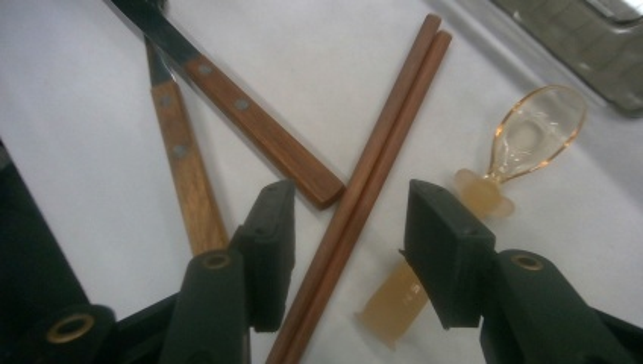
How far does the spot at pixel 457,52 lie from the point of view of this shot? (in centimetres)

around 16.3 centimetres

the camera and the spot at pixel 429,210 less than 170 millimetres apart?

yes

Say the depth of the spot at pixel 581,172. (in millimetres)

around 146 millimetres

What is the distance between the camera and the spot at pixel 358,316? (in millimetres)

around 141 millimetres

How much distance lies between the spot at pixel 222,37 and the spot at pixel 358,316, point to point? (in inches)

around 6.2 inches

